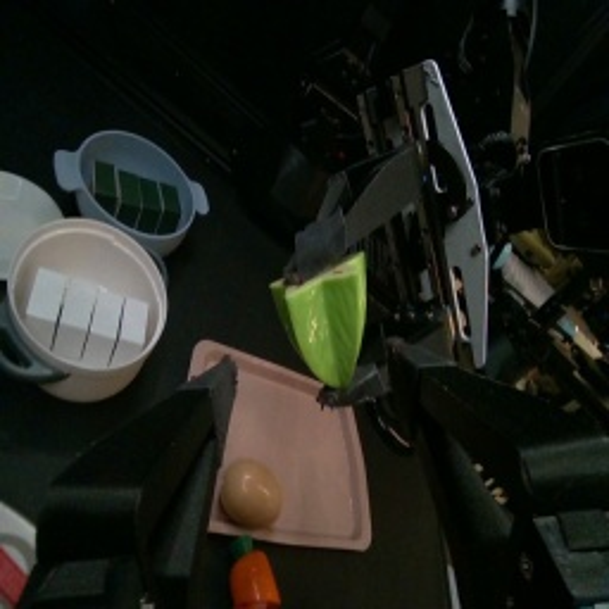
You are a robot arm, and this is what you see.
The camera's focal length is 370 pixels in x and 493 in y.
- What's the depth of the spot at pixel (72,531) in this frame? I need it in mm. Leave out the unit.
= 69
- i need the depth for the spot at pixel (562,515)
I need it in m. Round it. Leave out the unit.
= 0.07
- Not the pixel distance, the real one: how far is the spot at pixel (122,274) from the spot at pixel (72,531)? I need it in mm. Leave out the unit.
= 318
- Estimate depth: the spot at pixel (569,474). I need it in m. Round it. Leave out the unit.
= 0.07
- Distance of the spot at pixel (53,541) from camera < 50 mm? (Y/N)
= N
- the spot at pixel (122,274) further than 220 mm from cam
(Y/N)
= Y
